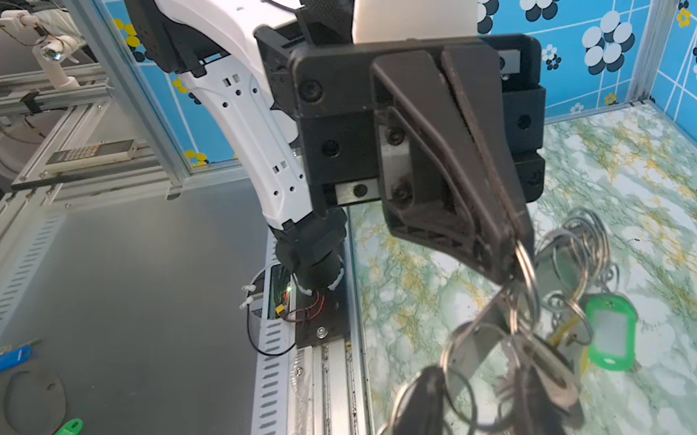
Relative to the camera, the spot at pixel (x=273, y=326) sits at a depth of 65.4 cm.
The z-distance from the camera to the spot at pixel (x=694, y=385) is 44.6 cm.
Out of the spot at pixel (x=662, y=188) and the spot at pixel (x=327, y=157), the one further from the camera is the spot at pixel (x=662, y=188).
The spot at pixel (x=199, y=296) lies at roughly 71.7 cm from the camera.
